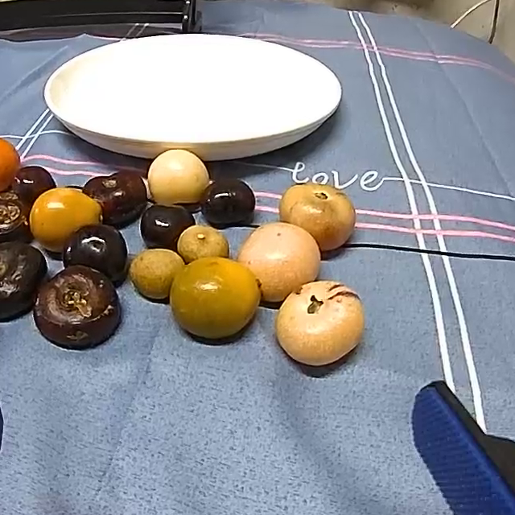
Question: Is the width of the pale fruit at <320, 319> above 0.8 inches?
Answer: yes

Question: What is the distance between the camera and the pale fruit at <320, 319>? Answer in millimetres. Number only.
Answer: 211

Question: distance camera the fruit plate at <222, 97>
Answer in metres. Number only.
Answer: 0.440

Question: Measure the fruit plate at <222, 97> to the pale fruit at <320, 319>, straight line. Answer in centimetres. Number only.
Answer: 28.7

